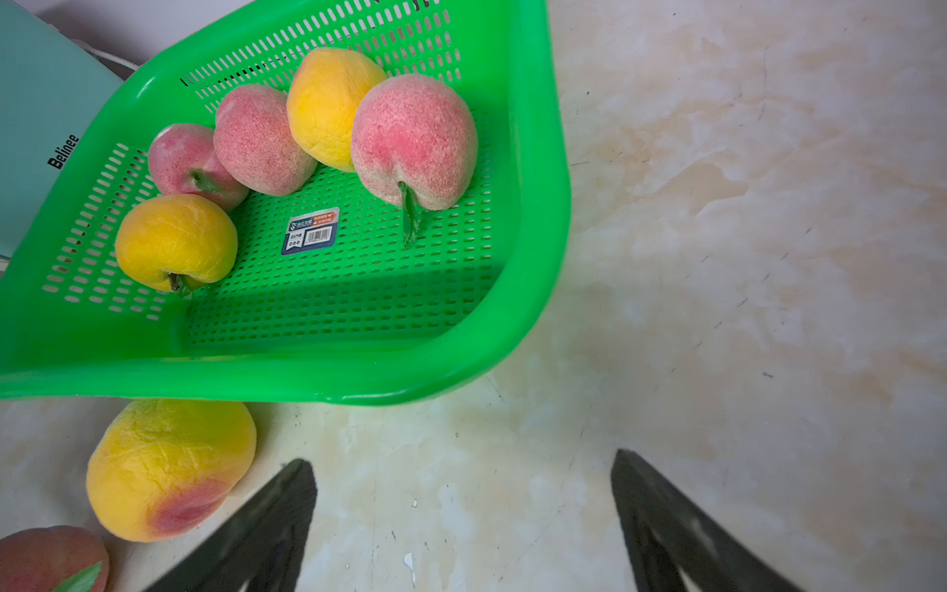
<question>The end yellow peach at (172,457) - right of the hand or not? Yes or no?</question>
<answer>No.</answer>
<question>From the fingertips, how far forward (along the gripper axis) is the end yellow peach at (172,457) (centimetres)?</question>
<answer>5.7 cm in the pointing direction.</answer>
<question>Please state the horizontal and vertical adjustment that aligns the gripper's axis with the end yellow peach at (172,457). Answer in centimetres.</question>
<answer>It's 15.7 cm left and 6.8 cm down in the gripper's frame.</answer>
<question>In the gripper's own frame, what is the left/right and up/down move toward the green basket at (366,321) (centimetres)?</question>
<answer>The in-plane displacement from the gripper axis to the green basket at (366,321) amounts to 6.9 cm left and 3.6 cm down.</answer>
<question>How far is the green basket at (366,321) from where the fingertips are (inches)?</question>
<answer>Distance is 6.1 in.</answer>
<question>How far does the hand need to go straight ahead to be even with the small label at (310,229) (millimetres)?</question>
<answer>209 mm in the pointing direction.</answer>
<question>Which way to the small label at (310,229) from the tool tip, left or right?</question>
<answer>Hmm, left.</answer>
